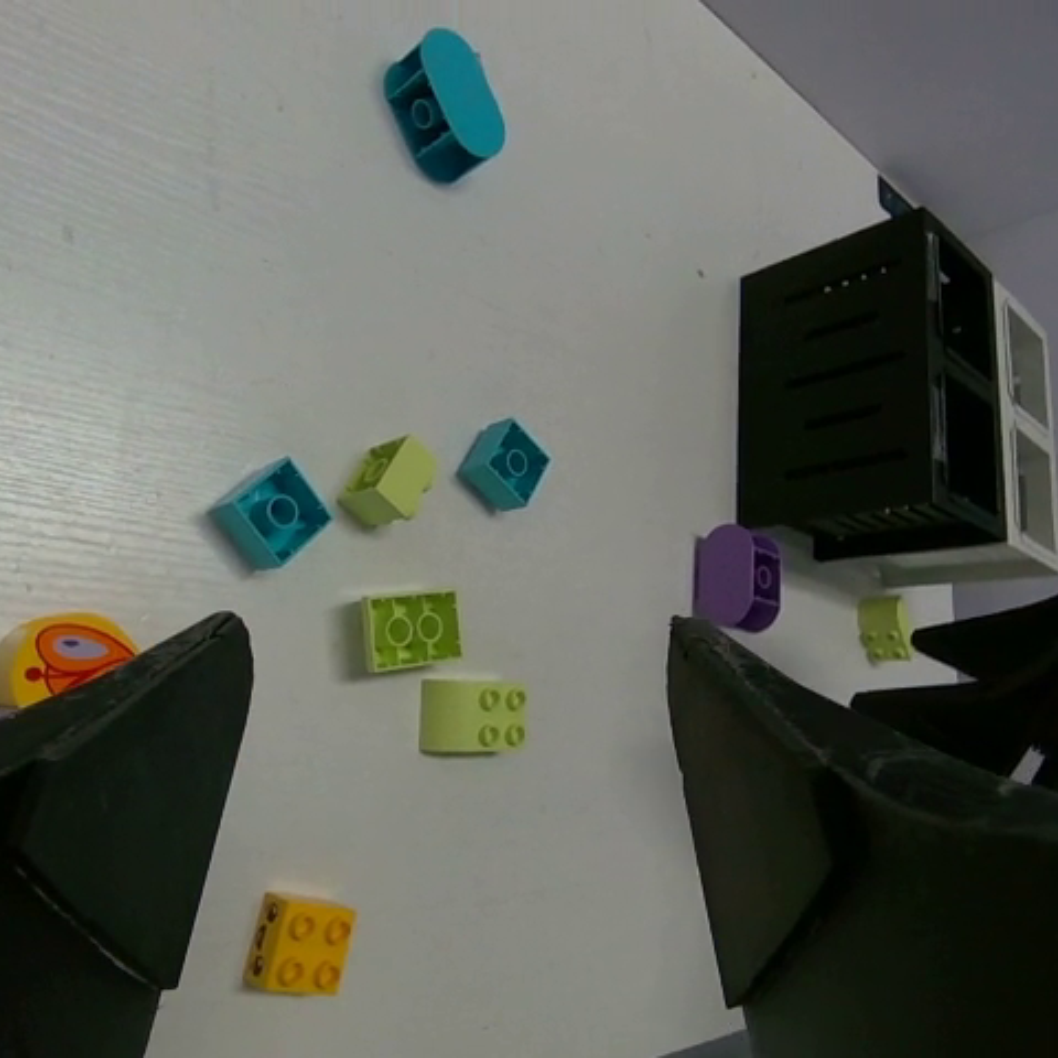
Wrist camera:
### Toward the yellow lego at (298, 948), how far does the orange rounded lego at (49, 655) need to go in each camera direction: left/right, up/down, forward/back?
A: 0.066 metres to the right / 0.118 metres up / 0.055 metres forward
B: 0.066 metres to the left / 0.118 metres up / 0.055 metres forward
C: 0.066 metres to the right / 0.118 metres down / 0.055 metres forward
D: 0.066 metres to the left / 0.118 metres down / 0.055 metres forward
C

### Would a finger opening of 0.07 metres be wide enough for the yellow lego at (298, 948)?
A: No
B: Yes
B

